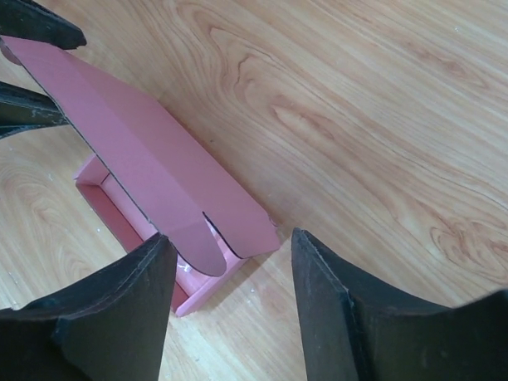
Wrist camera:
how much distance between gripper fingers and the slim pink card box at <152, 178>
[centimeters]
3.9 cm
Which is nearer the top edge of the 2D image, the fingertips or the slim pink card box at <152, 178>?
the slim pink card box at <152, 178>
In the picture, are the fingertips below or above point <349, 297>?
above
